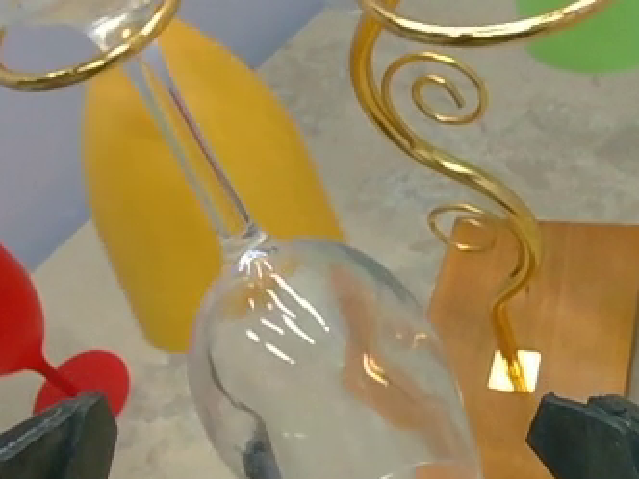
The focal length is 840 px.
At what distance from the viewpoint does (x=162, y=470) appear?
0.526 metres

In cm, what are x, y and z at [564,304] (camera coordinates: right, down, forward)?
(14.2, 3.8, 47.6)

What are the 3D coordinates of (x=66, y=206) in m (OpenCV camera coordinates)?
(-0.214, -0.028, 0.719)

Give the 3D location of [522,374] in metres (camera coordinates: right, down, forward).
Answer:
(0.112, 0.074, 0.455)

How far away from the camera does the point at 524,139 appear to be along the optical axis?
593 mm

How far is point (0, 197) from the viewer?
2.217ft

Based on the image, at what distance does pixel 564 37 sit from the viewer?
35.4cm

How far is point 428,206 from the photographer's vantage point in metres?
0.583

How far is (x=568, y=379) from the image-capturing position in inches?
17.60

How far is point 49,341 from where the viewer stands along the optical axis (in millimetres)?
632

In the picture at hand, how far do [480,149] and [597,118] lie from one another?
0.085m

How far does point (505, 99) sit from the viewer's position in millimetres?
624

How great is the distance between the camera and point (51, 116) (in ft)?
2.217
